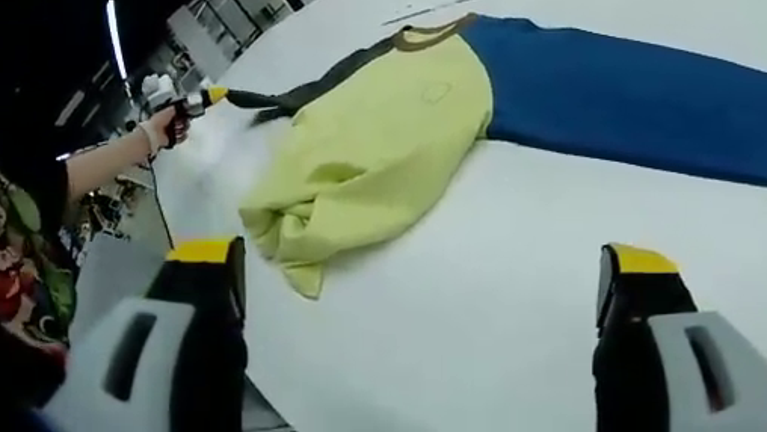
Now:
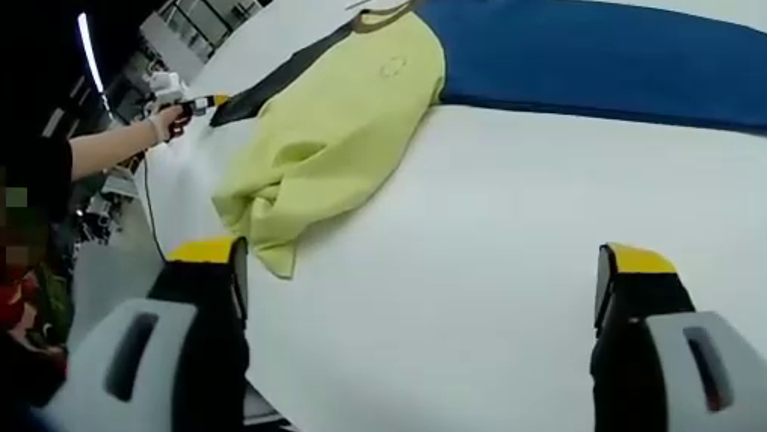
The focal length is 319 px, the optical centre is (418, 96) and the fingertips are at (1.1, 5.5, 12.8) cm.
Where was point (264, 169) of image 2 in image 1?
[297, 186]
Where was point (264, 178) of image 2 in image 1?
[297, 196]
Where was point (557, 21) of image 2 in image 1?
[603, 60]
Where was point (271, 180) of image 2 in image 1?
[303, 198]
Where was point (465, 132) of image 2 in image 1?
[510, 170]
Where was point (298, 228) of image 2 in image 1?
[329, 251]
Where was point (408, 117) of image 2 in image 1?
[452, 149]
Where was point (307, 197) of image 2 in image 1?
[341, 221]
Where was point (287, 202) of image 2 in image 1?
[320, 224]
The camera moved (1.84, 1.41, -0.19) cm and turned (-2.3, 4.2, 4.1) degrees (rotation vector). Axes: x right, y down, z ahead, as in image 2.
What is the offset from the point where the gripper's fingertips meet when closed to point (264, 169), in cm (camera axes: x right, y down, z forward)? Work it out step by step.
In image 1: (297, 186)
Lens distortion: too large to triangulate
Estimated depth ≈ 28.8 cm
Right of the camera ≈ -15.5 cm
Down from the camera ≈ 7.4 cm
Offset = (right, down, depth) − fingertips = (-15.5, 7.4, 28.8) − (1.1, 5.5, 12.8) = (-16.6, 1.9, 16.0) cm
Would closing now pinch that exact spot? no
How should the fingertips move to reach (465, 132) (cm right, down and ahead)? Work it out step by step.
In image 1: (510, 170)
Lens distortion: too large to triangulate
Estimated depth ≈ 22.8 cm
Right of the camera = (x − centre x) × depth / focal length = (465 − 418) × 22.8 / 319 = 3.4 cm
Down from the camera = (y − centre y) × depth / focal length = (132 − 96) × 22.8 / 319 = 2.6 cm
Offset = (right, down, depth) − fingertips = (3.4, 2.6, 22.8) − (1.1, 5.5, 12.8) = (2.3, -2.9, 10.0) cm
Would closing now pinch that exact spot? no
